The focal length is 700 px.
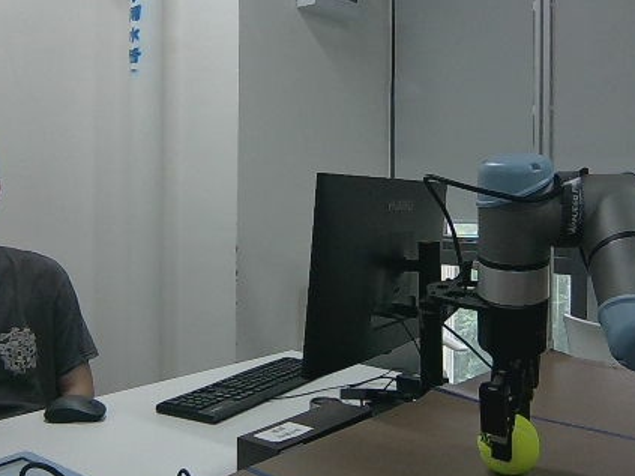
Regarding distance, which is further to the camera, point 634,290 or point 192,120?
point 192,120

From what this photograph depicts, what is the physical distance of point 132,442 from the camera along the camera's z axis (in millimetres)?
1182

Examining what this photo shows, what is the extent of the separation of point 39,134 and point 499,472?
216.3cm

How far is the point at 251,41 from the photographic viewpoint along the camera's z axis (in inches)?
98.50

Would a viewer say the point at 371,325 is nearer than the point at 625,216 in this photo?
No

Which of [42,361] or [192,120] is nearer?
[42,361]

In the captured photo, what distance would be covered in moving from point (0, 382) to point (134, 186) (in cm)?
123.0

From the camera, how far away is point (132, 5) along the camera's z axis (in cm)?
257.7

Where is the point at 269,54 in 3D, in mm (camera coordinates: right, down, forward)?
(-178, -681, 2568)

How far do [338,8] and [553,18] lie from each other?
1.572m

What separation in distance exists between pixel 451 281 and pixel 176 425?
674 mm

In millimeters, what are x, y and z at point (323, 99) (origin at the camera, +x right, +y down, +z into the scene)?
(25, -562, 2810)

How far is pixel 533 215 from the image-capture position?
68.6 centimetres

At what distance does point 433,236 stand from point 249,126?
1265mm

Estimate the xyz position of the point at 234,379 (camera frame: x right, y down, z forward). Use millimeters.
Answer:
(-177, 303, 1526)

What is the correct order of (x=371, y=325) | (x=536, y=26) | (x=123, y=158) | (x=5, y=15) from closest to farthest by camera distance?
(x=371, y=325) < (x=536, y=26) < (x=5, y=15) < (x=123, y=158)

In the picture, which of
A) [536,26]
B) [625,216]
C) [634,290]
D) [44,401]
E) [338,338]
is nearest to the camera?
[634,290]

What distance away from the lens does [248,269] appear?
2.518 meters

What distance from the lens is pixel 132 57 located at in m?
2.588

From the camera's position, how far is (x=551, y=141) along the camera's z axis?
1.380 m

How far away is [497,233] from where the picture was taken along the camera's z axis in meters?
0.702

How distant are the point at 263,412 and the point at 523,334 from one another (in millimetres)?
738

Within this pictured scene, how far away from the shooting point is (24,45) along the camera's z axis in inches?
95.47
